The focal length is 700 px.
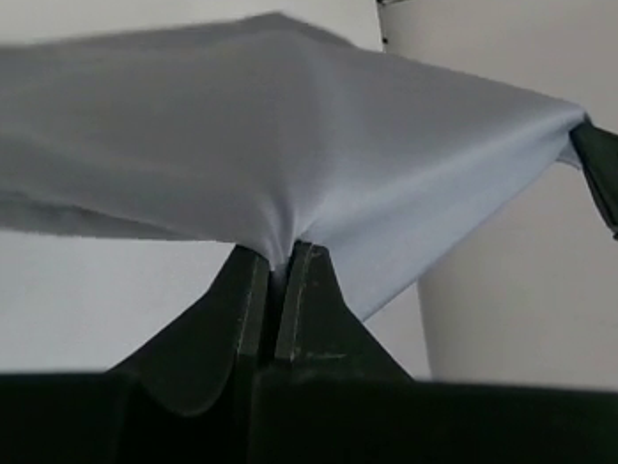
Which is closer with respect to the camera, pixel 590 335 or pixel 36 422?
pixel 36 422

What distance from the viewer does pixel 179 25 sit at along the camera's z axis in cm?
62.9

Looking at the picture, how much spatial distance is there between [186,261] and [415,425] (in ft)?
1.948

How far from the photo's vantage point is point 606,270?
920 mm

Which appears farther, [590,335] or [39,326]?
[590,335]

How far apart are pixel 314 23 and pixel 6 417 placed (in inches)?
32.46

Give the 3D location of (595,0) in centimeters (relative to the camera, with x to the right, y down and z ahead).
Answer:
(36.7, -29.5, 86.6)

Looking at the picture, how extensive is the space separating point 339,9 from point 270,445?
88.8cm

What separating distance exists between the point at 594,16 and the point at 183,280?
2.061 feet

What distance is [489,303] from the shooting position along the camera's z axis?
1016 mm

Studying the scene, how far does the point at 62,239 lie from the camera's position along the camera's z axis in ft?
1.675

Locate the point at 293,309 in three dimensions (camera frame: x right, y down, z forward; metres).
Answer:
(-0.002, 0.011, 0.104)

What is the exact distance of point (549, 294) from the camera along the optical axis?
3.172 ft

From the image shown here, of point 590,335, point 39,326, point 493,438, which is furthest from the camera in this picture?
point 590,335

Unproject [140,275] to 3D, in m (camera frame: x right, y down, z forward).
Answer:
(-0.137, 0.035, 0.570)

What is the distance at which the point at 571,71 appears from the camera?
899mm

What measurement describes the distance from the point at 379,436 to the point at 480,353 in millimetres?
1046

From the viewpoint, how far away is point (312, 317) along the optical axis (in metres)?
0.100

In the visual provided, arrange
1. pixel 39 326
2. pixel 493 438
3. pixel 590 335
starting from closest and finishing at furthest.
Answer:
pixel 493 438 → pixel 39 326 → pixel 590 335

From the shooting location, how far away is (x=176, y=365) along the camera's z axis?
83 mm

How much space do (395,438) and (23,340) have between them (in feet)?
1.622

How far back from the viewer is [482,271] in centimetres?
101.3
